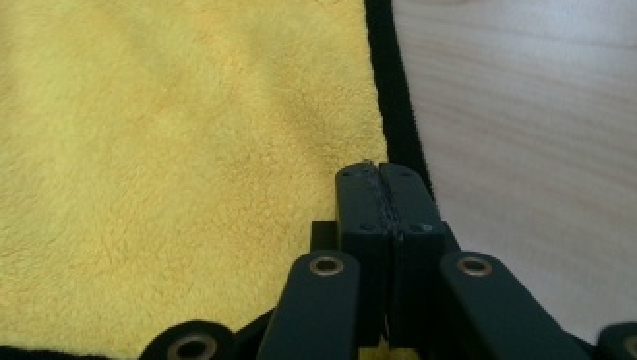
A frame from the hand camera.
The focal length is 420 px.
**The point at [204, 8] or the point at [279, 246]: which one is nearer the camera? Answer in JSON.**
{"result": "point at [279, 246]"}

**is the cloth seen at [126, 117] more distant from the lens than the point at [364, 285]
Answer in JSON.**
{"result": true}

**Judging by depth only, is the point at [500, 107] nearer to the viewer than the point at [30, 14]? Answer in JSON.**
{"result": true}

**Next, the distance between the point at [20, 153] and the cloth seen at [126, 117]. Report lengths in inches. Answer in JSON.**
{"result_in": 1.2}

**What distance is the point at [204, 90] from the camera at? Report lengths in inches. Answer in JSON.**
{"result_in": 5.2}

